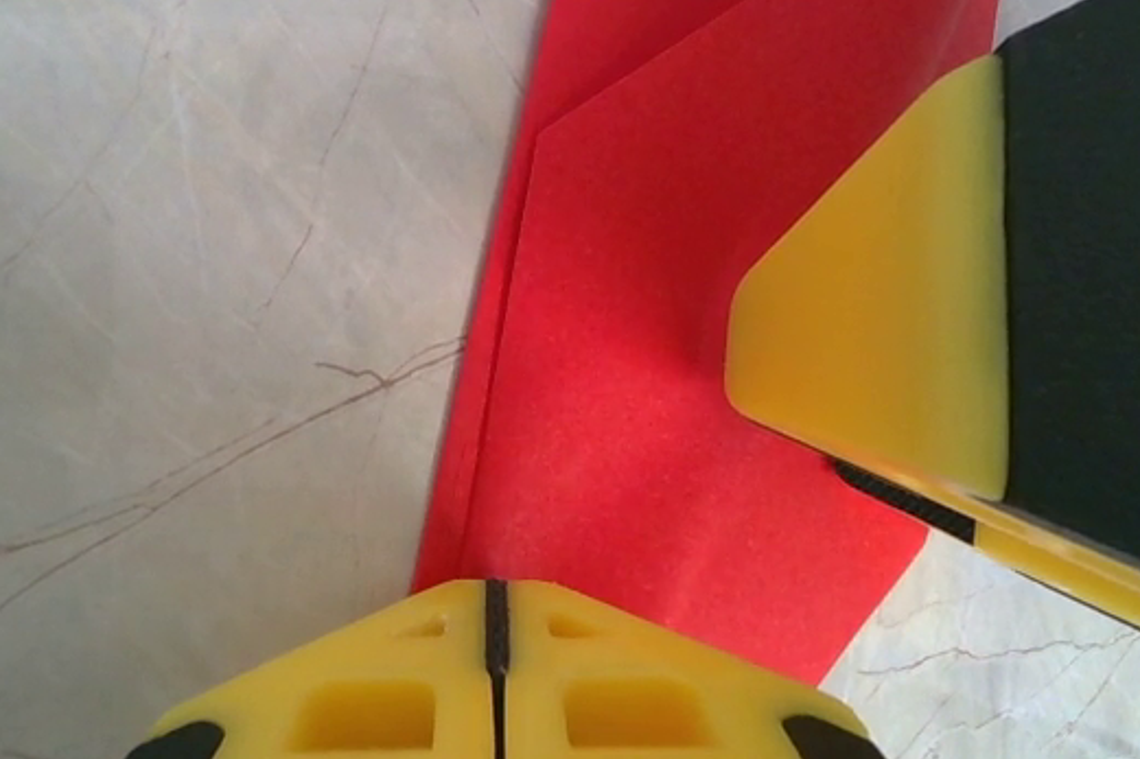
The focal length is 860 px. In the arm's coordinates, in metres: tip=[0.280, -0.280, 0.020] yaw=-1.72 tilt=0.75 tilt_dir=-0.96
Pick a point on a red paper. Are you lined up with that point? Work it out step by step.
Red paper: pixel (753, 14)
Spot straight below the gripper: (478, 618)
Error right in the image ≈ 0.040 m
Error up in the image ≈ 0.075 m
Image right, in the arm's axes = (cos(yaw), sin(yaw)) = (cos(-1.72), sin(-1.72)) = (-0.149, -0.989)
Image up, in the arm's axes = (-sin(yaw), cos(yaw)) = (0.989, -0.149)
Move = error right × image right + error up × image up = 0.040 × (-0.149, -0.989) + 0.075 × (0.989, -0.149) = (0.068, -0.051) m
New position = tip + move = (0.280, -0.280) + (0.068, -0.051) = (0.348, -0.331) m
Length of the move = √(0.068² + (-0.051)²) = 0.085 m
Lined up (within 0.02 m)? 0.085 ≥ 0.02, so no
